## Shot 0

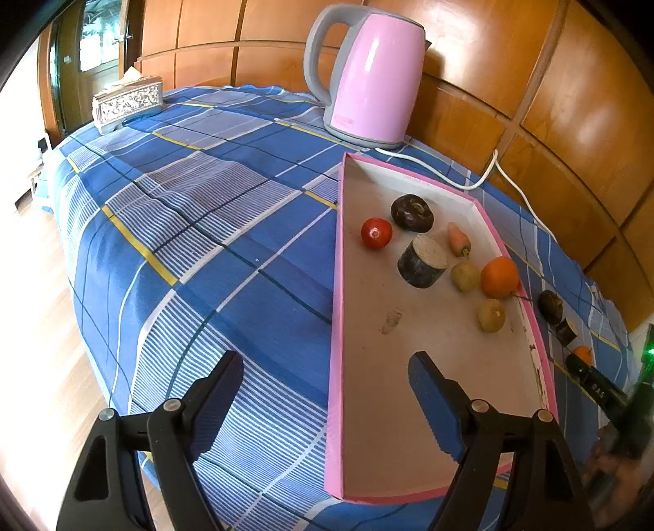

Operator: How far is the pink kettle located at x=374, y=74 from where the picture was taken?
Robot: 258 millimeters
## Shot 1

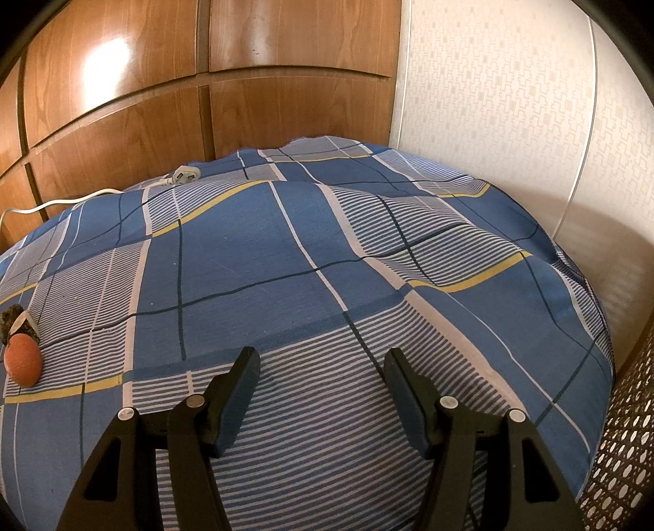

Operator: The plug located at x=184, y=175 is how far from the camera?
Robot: 262 millimeters
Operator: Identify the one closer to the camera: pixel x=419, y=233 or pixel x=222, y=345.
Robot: pixel x=222, y=345
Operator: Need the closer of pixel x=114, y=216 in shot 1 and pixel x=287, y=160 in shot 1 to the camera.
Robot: pixel x=114, y=216 in shot 1
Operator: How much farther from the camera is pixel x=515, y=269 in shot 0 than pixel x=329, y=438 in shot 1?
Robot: 96 millimeters
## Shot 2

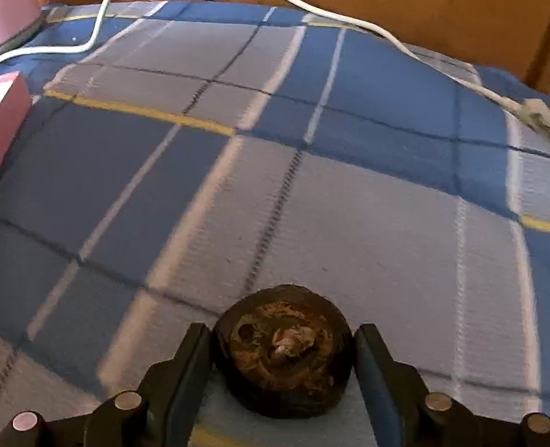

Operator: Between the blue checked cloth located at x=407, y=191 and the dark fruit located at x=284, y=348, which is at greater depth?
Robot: the blue checked cloth
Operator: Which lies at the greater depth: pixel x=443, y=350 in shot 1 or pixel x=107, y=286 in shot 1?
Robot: pixel x=107, y=286 in shot 1
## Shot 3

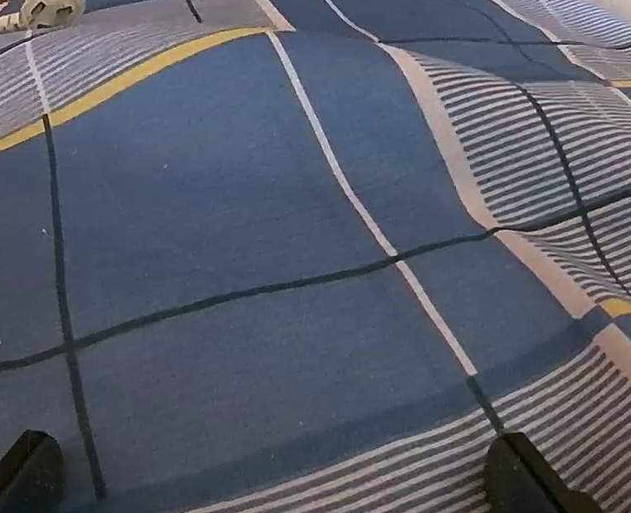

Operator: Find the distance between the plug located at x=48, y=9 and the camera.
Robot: 228 millimeters
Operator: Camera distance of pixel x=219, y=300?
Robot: 133 millimeters
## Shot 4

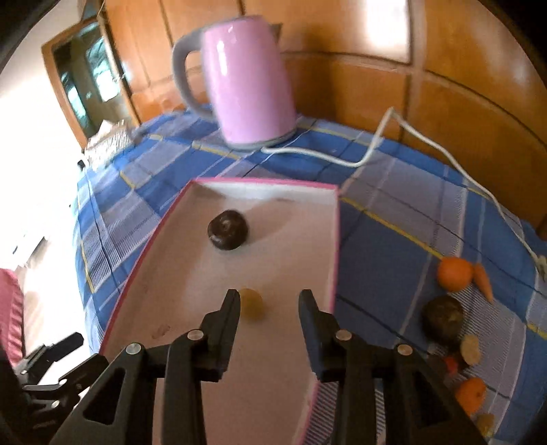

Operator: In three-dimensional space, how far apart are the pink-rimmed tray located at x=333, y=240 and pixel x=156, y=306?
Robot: 182 millimeters
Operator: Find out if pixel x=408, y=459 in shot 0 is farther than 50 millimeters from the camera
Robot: yep
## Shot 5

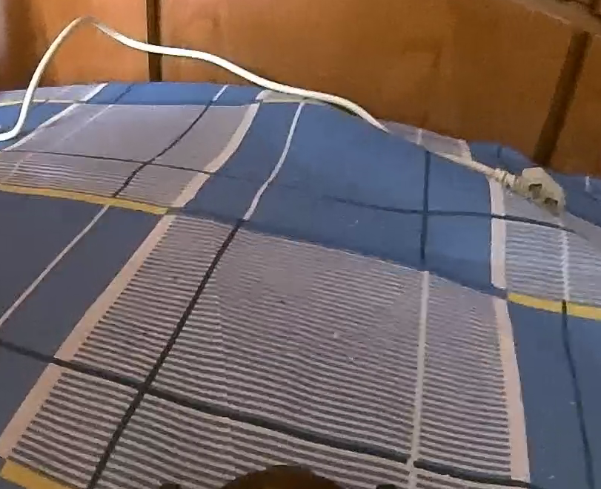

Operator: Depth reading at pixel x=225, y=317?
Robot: 173 millimeters
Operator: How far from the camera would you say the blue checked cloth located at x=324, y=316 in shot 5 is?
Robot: 180 millimeters
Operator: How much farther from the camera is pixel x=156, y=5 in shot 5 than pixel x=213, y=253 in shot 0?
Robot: 223 millimeters
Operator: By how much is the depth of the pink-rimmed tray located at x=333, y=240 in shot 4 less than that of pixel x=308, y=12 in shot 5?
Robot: 196 millimeters
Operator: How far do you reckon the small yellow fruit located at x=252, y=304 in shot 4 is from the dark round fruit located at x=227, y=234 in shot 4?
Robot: 74 millimeters
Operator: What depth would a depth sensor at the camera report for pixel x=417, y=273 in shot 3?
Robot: 143 millimeters
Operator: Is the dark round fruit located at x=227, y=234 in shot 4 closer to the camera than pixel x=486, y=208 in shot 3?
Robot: nope
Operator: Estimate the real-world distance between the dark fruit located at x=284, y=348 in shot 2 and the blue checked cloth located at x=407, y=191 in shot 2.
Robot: 122 millimeters
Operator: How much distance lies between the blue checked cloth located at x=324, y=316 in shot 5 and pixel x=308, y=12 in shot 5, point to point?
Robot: 307 millimeters
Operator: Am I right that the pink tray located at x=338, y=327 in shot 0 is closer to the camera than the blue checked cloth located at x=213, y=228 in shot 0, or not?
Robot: yep
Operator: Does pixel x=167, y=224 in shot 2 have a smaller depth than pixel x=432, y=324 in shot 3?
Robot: nope
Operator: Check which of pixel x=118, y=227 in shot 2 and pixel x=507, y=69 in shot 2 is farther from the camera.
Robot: pixel x=507, y=69 in shot 2
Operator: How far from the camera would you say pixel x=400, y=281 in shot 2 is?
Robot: 148 millimeters
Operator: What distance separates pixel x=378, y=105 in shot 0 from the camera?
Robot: 295 millimeters
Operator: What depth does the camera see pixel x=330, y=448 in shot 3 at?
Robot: 107 millimeters
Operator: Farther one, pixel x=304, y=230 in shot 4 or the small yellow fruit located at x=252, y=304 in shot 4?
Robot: pixel x=304, y=230 in shot 4
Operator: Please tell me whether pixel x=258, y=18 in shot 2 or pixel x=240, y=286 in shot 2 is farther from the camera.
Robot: pixel x=258, y=18 in shot 2
